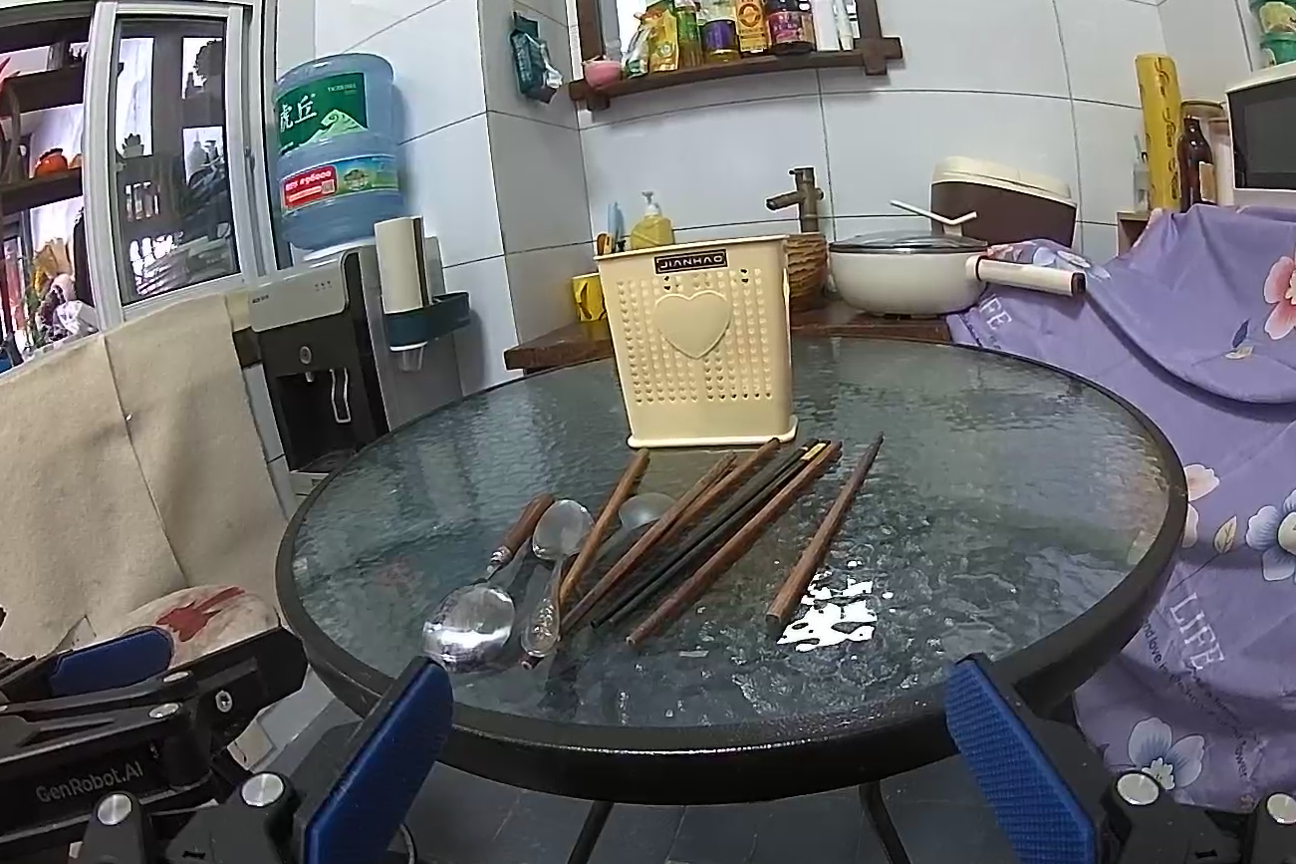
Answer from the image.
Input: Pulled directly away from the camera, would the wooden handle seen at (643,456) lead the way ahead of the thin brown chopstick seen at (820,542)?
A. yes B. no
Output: A. yes
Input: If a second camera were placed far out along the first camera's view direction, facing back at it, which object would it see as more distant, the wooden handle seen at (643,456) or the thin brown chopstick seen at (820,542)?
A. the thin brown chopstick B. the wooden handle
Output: A. the thin brown chopstick
